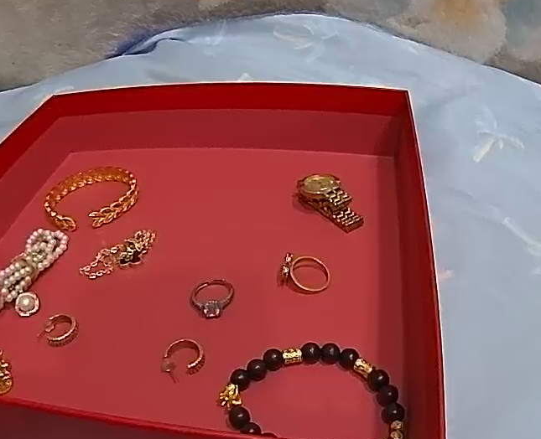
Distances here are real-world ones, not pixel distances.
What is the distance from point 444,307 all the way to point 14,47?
0.450 metres

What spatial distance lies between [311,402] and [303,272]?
0.074 metres

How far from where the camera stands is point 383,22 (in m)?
0.405

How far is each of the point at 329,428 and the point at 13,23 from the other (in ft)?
1.503

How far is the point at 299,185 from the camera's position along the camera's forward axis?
0.290 m

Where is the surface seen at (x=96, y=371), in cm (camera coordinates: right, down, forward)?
(-7.6, 6.3, 20.8)

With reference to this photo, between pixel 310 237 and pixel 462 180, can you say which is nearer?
pixel 310 237

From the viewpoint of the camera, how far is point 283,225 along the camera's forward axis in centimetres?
28.1

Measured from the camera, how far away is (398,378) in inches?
7.80

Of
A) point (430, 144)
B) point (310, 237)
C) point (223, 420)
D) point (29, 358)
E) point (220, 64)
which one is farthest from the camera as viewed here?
point (220, 64)

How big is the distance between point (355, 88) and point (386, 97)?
0.77 inches

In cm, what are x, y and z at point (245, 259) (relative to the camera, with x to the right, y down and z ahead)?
(-1.3, 2.0, 26.1)

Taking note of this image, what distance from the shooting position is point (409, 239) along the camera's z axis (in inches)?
9.43

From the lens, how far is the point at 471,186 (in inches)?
11.97

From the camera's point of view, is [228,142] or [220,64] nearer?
[228,142]

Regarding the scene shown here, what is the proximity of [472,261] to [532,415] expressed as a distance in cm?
9.5

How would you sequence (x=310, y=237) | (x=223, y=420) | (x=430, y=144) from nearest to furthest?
(x=223, y=420), (x=310, y=237), (x=430, y=144)

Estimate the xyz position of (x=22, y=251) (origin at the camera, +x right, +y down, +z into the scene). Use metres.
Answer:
(-0.143, 0.013, 0.277)

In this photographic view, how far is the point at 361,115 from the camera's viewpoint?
1.054 ft

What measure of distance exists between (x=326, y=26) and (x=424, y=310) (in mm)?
292

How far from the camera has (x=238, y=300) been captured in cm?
23.8

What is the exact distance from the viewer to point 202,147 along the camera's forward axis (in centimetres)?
35.1

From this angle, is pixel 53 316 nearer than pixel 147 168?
Yes
